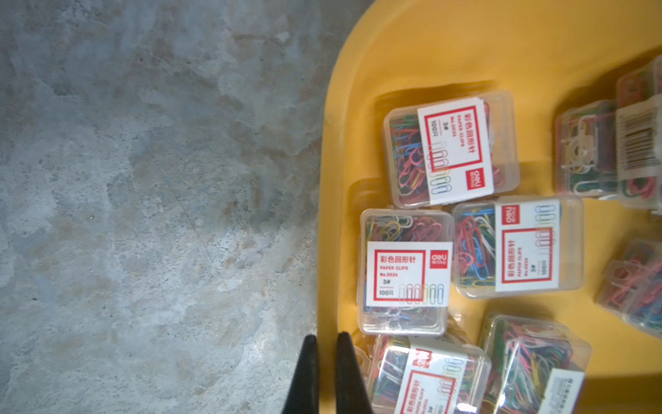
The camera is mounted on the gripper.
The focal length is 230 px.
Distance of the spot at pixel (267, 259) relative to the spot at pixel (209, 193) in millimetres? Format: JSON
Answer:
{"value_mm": 55}
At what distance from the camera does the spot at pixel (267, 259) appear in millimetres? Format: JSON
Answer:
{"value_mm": 157}
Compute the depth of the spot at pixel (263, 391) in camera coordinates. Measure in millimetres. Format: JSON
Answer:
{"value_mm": 167}
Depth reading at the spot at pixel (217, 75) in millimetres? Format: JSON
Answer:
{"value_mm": 144}
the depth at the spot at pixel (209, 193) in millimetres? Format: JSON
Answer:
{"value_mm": 151}
